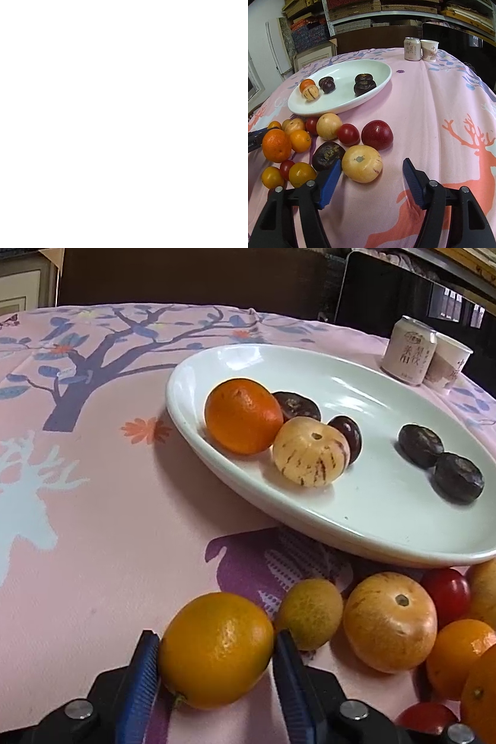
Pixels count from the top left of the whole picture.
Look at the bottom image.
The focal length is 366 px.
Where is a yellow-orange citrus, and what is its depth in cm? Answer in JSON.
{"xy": [215, 657], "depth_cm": 10.5}
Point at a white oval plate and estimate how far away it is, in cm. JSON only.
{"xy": [446, 523], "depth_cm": 20.3}
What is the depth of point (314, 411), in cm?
22.6
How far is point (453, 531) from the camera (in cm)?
19.7
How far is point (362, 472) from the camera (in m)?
0.223
